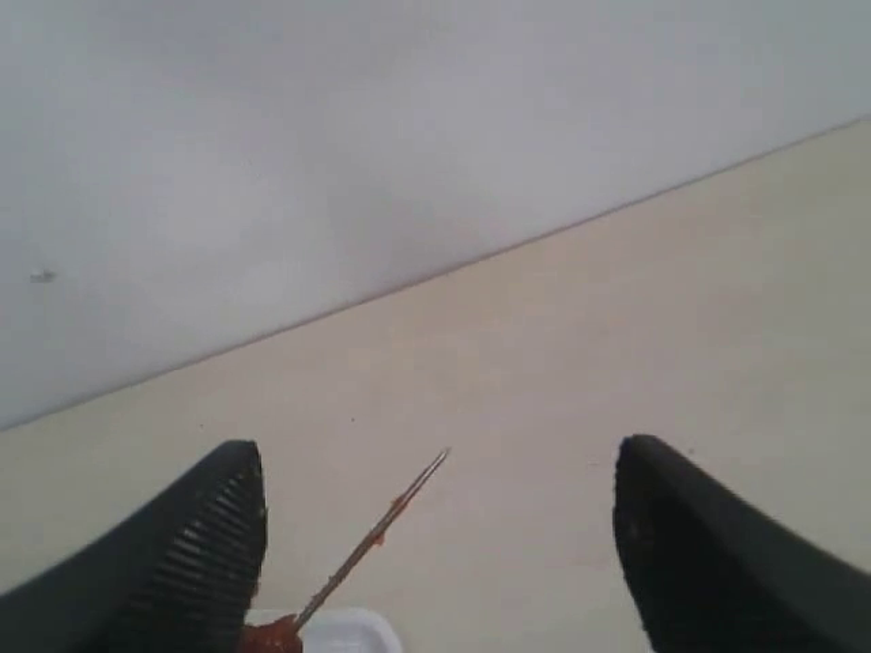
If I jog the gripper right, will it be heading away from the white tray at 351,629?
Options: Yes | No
Yes
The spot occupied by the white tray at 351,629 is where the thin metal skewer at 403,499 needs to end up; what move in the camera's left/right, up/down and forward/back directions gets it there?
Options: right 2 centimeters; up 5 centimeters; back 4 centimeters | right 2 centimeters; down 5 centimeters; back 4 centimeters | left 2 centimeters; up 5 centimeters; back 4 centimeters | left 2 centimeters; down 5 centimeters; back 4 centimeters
left 2 centimeters; down 5 centimeters; back 4 centimeters
